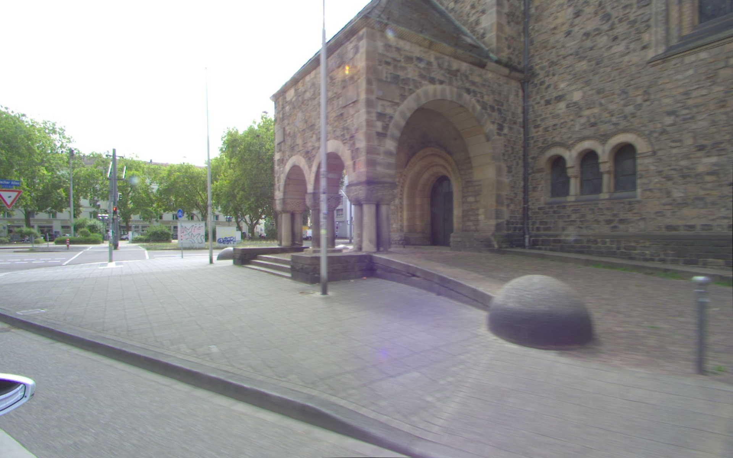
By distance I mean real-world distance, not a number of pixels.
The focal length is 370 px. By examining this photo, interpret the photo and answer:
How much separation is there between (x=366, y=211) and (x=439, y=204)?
7.24 metres

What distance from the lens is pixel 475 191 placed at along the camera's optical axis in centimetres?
1383

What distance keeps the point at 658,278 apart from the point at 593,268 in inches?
61.9

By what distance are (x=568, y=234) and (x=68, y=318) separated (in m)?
13.5

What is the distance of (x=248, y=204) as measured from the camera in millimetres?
57687

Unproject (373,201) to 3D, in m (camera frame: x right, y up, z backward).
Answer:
(0.17, 0.90, -10.16)

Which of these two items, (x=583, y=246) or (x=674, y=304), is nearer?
(x=674, y=304)

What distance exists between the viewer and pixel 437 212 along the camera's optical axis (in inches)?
658

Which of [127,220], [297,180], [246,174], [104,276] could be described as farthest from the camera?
[127,220]

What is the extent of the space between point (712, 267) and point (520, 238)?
5231mm

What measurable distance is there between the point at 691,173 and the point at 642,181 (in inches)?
43.7

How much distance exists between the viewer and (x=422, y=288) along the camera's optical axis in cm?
805

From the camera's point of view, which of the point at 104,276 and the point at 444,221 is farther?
the point at 444,221

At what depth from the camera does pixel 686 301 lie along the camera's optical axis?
6373 millimetres

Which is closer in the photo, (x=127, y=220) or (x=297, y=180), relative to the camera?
(x=297, y=180)

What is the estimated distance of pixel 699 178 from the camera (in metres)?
9.78

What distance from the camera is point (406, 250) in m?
15.8

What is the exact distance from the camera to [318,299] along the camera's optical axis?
7451mm

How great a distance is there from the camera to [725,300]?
645cm

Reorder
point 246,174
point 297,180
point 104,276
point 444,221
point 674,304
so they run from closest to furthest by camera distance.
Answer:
point 674,304 < point 104,276 < point 297,180 < point 444,221 < point 246,174

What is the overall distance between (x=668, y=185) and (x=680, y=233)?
4.26ft

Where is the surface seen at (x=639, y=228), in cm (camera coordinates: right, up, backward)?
(794, 20, -1094)

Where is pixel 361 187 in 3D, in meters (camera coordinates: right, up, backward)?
(-0.14, 1.28, -10.22)
